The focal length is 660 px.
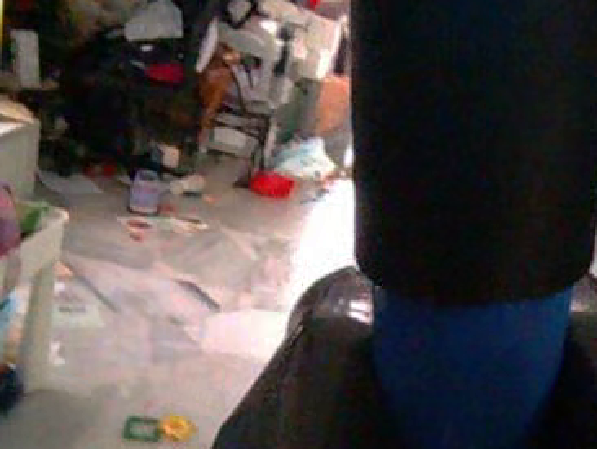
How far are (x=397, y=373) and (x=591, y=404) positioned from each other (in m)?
0.02

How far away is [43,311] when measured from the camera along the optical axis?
1350mm

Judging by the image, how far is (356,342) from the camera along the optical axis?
0.07 m

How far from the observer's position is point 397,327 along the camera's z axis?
0.211 feet

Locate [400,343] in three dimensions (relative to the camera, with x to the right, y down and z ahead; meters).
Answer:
(0.010, 0.012, 0.064)

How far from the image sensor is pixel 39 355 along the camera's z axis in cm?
137.6

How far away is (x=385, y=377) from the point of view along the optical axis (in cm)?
6.7

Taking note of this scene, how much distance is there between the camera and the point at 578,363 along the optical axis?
0.218 feet

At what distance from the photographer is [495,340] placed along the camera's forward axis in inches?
2.37

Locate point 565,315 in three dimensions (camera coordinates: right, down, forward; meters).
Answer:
(0.027, 0.009, 0.063)

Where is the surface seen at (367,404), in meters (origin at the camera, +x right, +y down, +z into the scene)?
(0.007, 0.018, 0.065)

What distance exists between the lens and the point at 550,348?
0.06 meters

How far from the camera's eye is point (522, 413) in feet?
0.21
